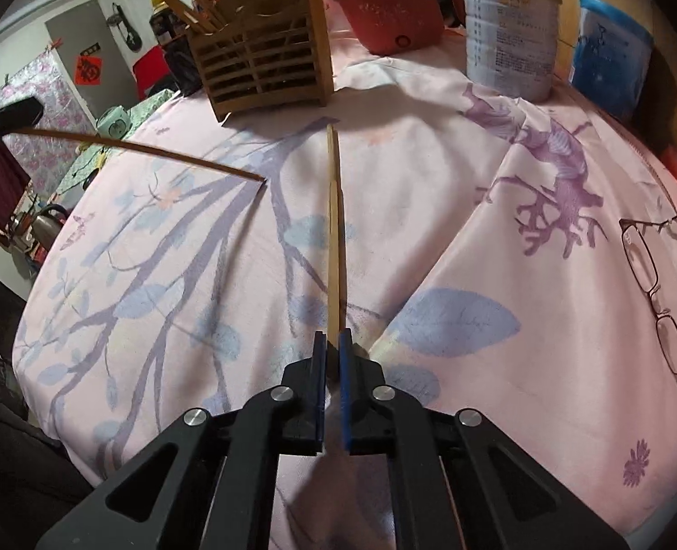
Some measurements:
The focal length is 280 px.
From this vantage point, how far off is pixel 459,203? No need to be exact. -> Depth: 16 centimetres.
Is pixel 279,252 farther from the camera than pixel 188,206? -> no
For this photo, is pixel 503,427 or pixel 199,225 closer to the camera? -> Looks like pixel 503,427.
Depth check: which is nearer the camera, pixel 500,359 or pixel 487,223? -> Pixel 500,359 is the nearer one.
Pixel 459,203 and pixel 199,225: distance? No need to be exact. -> I get 19 centimetres.
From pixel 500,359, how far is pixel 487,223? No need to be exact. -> They're about 8 centimetres apart.
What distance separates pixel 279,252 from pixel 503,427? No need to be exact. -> Somewhere around 15 centimetres.
